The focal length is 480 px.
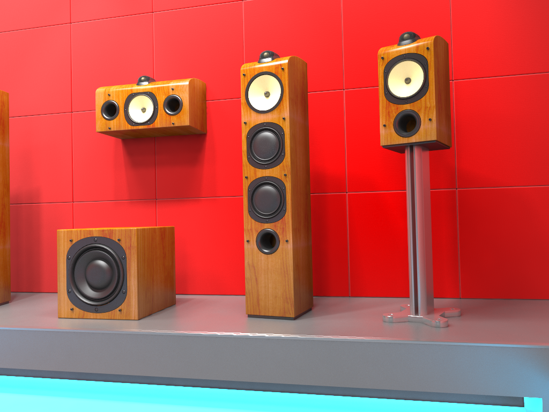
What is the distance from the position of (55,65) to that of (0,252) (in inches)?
42.9

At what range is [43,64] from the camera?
269cm

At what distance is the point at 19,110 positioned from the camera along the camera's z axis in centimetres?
272

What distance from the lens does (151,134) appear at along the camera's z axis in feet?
8.06

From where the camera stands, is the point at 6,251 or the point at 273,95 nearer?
the point at 273,95

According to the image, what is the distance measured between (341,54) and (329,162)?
0.52 m

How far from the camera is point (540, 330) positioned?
155 cm

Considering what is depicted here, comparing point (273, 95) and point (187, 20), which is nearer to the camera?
point (273, 95)

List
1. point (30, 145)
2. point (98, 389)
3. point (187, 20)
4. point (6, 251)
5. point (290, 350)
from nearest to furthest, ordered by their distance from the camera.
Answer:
1. point (290, 350)
2. point (98, 389)
3. point (6, 251)
4. point (187, 20)
5. point (30, 145)

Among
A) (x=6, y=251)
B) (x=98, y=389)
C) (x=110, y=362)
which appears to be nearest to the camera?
(x=110, y=362)

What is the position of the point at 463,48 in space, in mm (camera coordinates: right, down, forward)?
(868, -725, 2183)

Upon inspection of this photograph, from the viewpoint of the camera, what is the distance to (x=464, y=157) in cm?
217

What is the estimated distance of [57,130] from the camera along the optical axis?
105 inches

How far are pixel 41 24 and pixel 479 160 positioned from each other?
246 centimetres

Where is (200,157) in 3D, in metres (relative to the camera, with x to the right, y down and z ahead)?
(-0.38, -0.25, 2.46)

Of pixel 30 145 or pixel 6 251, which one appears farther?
pixel 30 145

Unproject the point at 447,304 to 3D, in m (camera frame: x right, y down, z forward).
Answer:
(0.74, 0.42, 2.03)

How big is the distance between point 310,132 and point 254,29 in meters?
0.60

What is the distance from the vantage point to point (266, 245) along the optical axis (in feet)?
6.17

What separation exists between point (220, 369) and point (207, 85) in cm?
147

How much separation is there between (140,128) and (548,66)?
74.1 inches

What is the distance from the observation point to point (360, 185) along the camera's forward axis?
2.28 m

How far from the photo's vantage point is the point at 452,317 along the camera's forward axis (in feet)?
5.80
